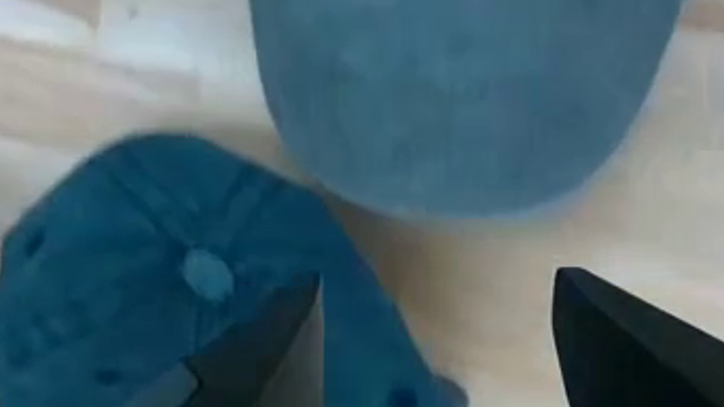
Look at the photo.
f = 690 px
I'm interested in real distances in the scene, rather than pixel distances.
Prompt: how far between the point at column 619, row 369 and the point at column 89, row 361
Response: 21.4 cm

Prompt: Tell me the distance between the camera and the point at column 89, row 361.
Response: 24.9 cm

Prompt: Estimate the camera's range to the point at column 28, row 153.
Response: 31.2 cm

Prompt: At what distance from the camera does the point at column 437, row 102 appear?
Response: 20.6 cm

